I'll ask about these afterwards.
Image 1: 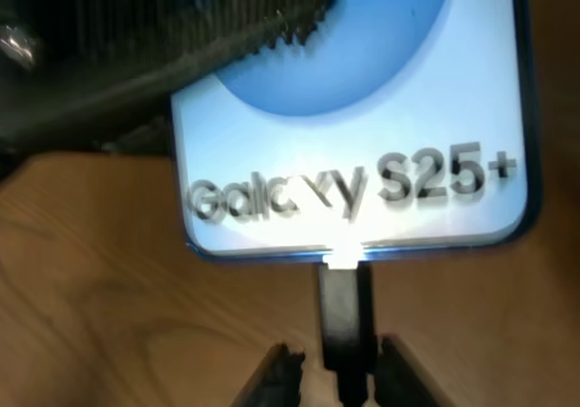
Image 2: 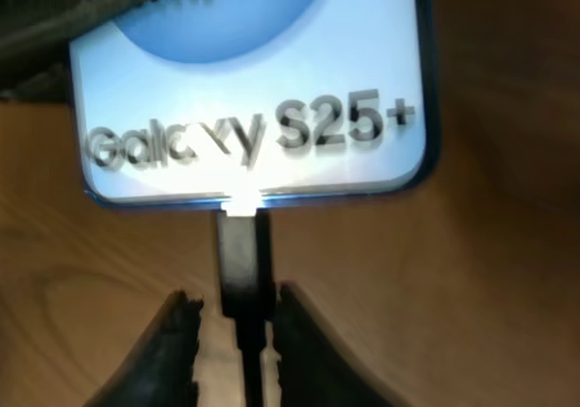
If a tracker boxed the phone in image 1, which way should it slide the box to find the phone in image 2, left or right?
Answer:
left
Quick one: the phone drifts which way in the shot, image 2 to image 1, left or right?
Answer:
right
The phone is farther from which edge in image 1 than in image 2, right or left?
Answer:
left
